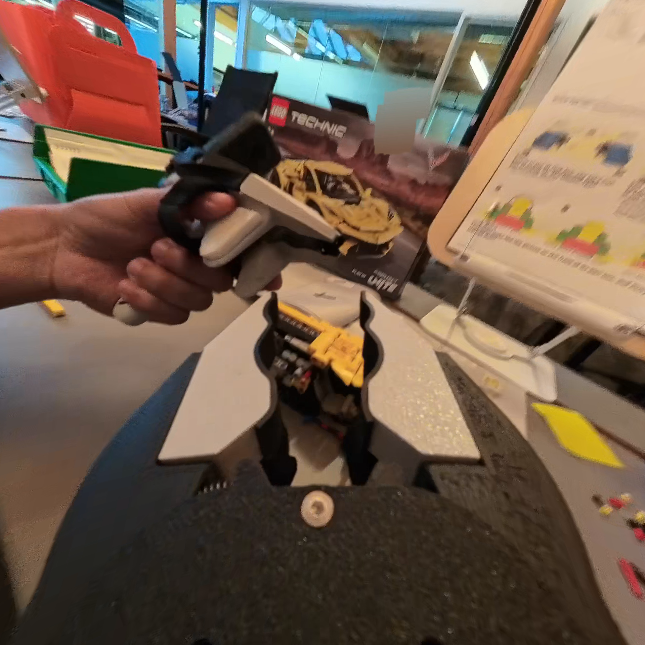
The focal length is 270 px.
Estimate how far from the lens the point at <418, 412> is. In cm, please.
approximately 7.2 cm
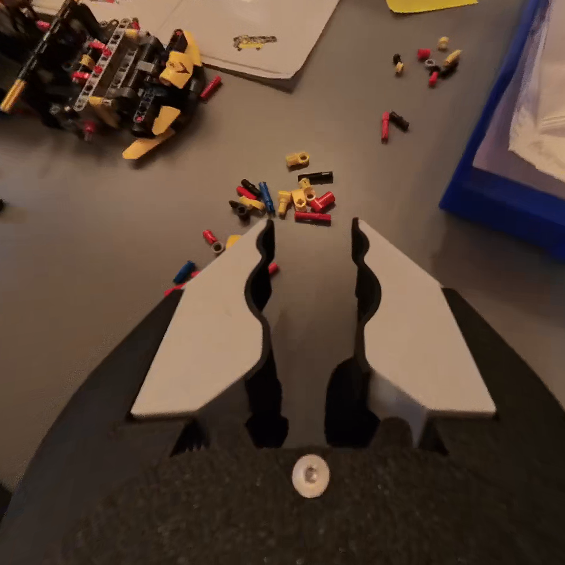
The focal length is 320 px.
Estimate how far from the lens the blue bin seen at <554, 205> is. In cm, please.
approximately 13.7 cm
